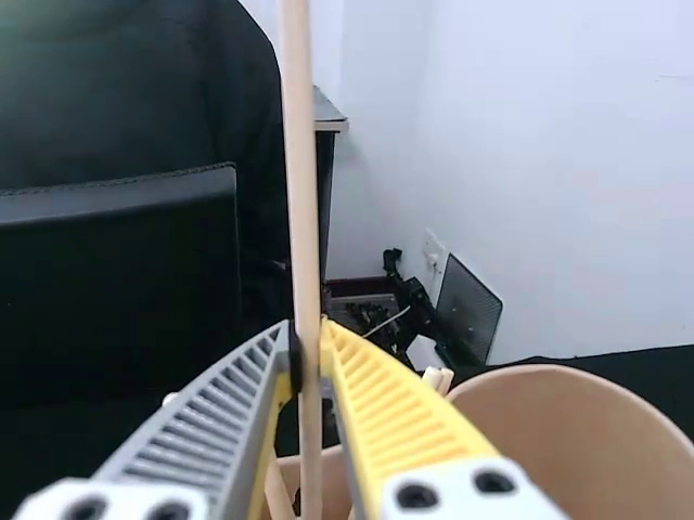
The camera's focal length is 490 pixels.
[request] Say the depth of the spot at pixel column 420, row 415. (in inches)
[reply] 3.7
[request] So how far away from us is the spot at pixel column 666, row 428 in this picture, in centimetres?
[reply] 14.8
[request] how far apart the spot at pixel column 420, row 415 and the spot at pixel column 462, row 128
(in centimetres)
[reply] 117.3
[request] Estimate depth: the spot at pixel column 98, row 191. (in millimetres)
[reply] 305
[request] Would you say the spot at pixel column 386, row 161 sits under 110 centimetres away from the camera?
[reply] No.
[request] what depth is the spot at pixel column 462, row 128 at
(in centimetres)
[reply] 118.1
